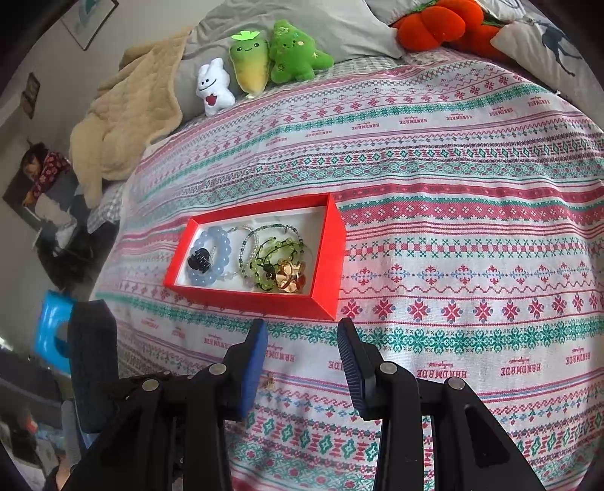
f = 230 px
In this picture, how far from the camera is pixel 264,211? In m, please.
I'd say 0.22 m.
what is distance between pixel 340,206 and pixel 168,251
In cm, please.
They're about 26 cm apart.
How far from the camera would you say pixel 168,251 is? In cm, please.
Maybe 32 cm.
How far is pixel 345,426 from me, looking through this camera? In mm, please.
The depth is 143 mm.
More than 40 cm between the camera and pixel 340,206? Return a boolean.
False
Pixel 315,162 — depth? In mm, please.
The camera is 278 mm from pixel 315,162.
